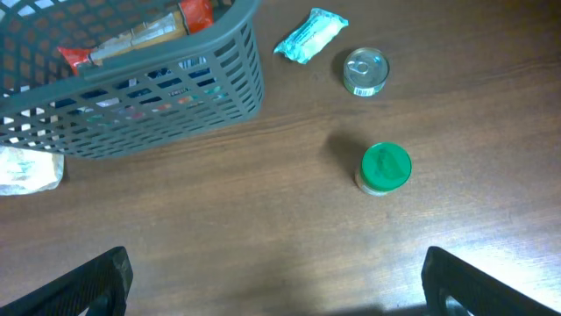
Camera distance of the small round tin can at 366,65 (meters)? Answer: 0.477 m
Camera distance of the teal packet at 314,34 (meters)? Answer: 0.500 m
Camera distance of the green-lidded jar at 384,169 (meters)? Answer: 0.383 m
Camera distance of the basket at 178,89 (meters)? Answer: 0.314 m
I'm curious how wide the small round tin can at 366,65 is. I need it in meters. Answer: 0.072 m
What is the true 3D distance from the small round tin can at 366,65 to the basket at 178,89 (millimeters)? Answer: 316 mm
